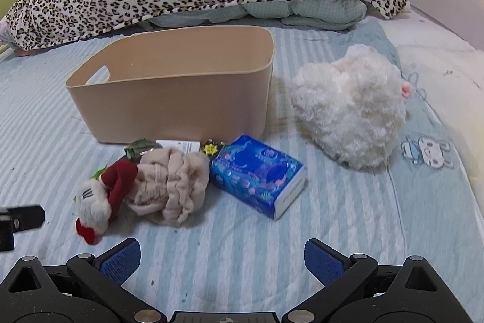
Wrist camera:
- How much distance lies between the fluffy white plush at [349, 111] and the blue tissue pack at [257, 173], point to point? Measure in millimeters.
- I get 139 millimeters.
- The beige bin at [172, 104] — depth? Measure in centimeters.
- That's 29.8 centimeters.
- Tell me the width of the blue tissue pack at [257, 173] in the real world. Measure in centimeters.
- Roughly 7.3 centimeters.
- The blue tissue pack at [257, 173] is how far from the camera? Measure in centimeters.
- I'd estimate 28.3 centimeters.
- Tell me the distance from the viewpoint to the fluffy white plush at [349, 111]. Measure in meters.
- Close to 0.283 meters.
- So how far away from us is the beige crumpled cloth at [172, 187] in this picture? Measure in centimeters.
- Roughly 25.0 centimeters.
